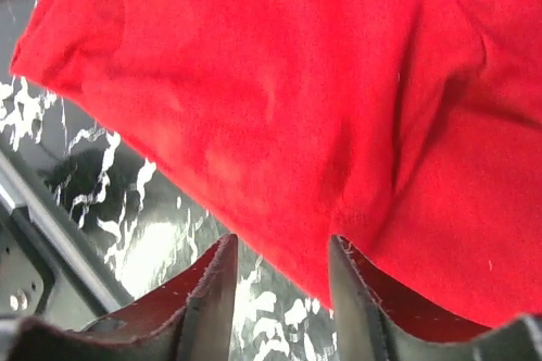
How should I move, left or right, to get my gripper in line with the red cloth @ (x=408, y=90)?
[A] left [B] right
B
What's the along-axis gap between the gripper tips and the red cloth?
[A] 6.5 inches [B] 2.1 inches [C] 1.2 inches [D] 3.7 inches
B
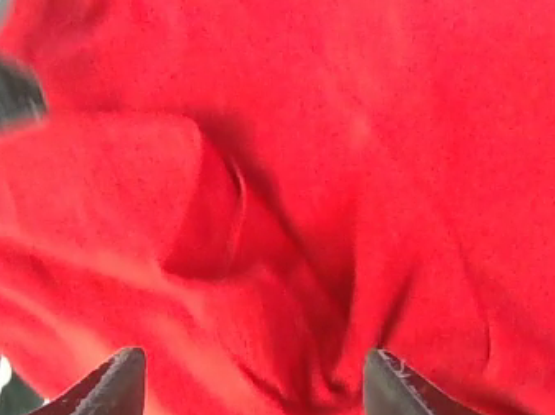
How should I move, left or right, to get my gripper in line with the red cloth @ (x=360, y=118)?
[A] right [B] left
A
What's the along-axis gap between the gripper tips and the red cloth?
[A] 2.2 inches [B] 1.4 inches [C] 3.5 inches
C
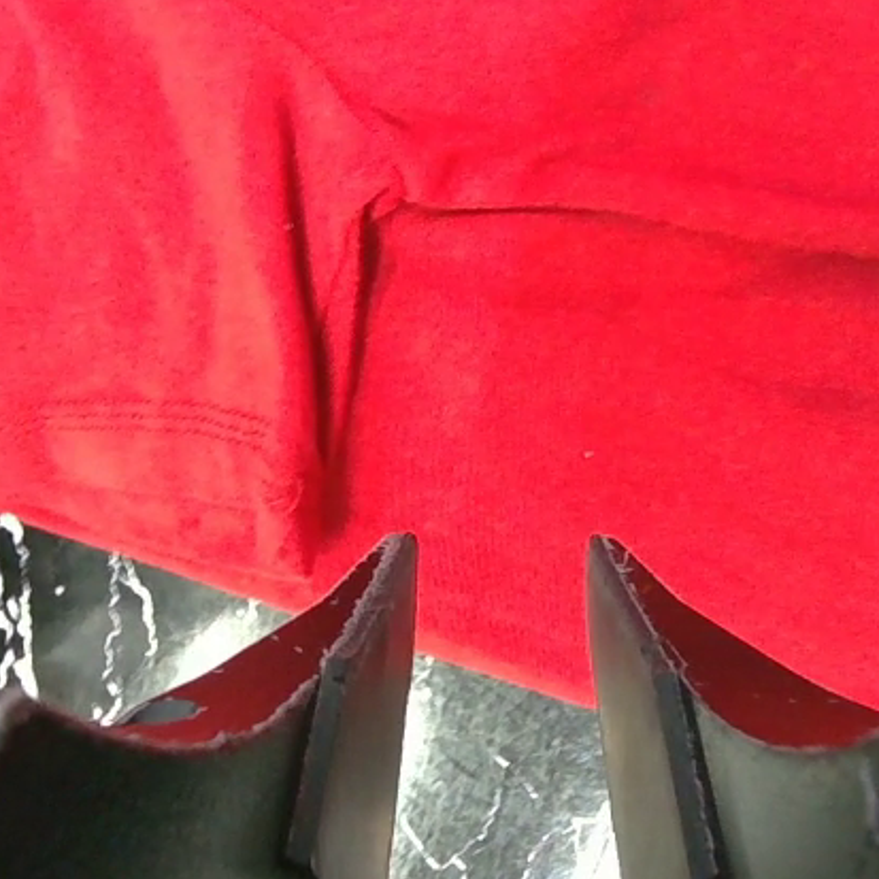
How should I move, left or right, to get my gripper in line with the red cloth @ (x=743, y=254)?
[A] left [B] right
B
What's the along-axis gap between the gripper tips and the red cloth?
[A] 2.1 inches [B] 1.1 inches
A
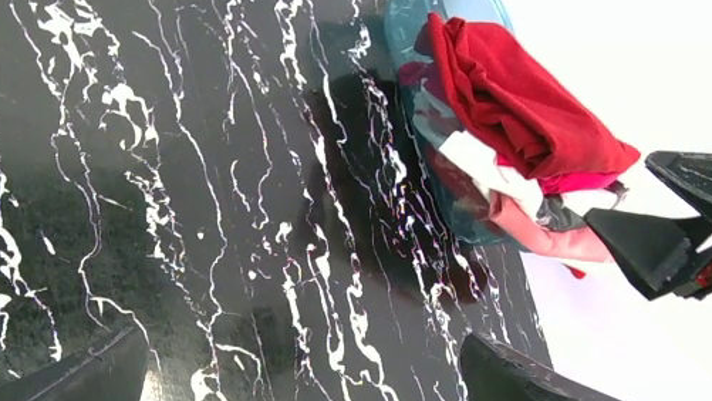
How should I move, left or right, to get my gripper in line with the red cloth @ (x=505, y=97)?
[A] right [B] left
A
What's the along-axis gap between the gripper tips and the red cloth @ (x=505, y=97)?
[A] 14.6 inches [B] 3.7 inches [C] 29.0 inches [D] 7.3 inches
A
